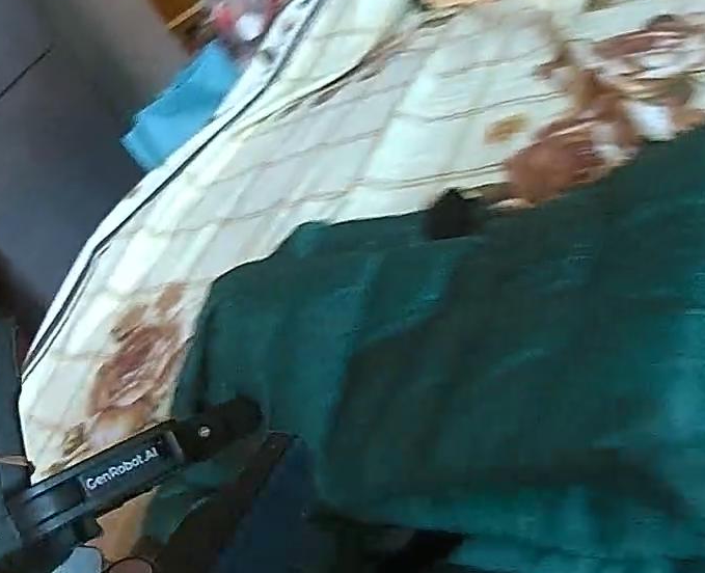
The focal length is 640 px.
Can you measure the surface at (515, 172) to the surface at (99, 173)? around 65.7 inches
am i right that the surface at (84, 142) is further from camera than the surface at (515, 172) yes
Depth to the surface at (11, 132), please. around 63.4 inches
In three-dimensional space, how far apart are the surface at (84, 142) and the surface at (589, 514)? around 75.4 inches
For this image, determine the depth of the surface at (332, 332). around 13.0 inches
